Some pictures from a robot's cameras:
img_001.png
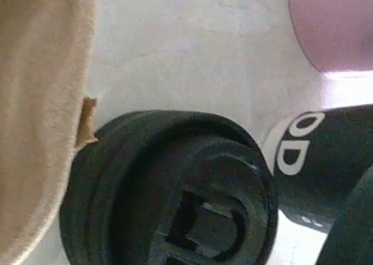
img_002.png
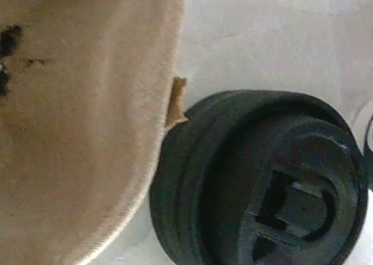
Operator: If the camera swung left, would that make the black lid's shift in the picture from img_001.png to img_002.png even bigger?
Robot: yes
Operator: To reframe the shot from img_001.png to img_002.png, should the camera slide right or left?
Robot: left
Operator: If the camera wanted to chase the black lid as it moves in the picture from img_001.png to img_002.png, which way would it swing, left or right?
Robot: right
